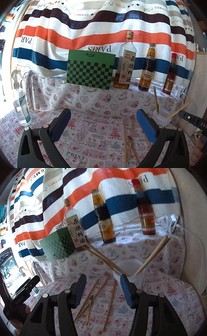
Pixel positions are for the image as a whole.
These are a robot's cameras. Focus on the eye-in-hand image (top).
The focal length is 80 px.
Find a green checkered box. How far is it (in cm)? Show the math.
Position in the image: (90, 69)
Edges: (87, 86), (92, 51)
Size in pixels = √((92 - 87)² + (86 - 51)²) = 35 px
Physical size ≈ 13.0 cm
Distance = focal length · physical size / size in pixels = 80 · 13.0 / 35 = 29.7 cm
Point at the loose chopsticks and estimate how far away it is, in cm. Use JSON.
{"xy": [124, 140], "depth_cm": 23.0}
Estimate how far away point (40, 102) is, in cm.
35.5
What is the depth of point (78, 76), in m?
0.29
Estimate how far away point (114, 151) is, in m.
0.18
